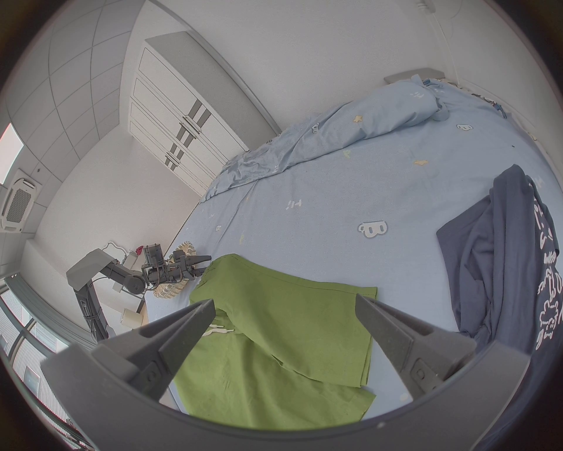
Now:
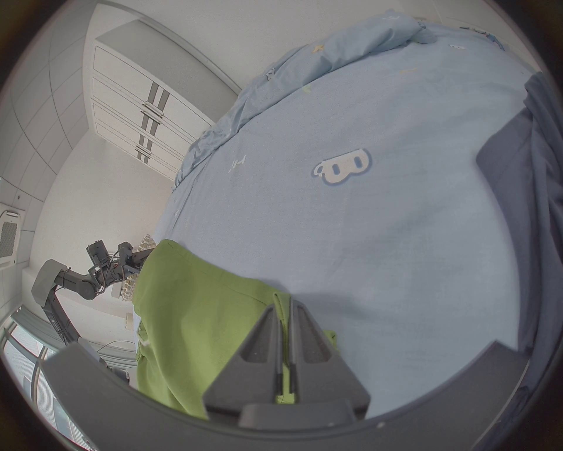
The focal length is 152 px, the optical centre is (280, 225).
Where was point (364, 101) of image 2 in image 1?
[389, 185]
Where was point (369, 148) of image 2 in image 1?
[387, 221]
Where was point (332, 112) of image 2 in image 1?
[368, 187]
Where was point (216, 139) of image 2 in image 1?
[259, 170]
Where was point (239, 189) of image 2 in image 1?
[302, 227]
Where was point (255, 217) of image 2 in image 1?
[320, 248]
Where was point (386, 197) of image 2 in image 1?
[392, 248]
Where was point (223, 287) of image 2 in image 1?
[302, 287]
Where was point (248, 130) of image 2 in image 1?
[297, 175]
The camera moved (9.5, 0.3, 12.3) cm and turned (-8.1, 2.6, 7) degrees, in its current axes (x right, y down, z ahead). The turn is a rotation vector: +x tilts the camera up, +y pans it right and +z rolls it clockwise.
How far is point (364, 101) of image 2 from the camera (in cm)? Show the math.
Match in image 1: (389, 185)
Lens distortion: too large to triangulate
Depth ~ 13.5 cm
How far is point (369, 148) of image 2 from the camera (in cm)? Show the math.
Match in image 1: (387, 221)
Lens distortion: too large to triangulate
Depth ~ 11.0 cm
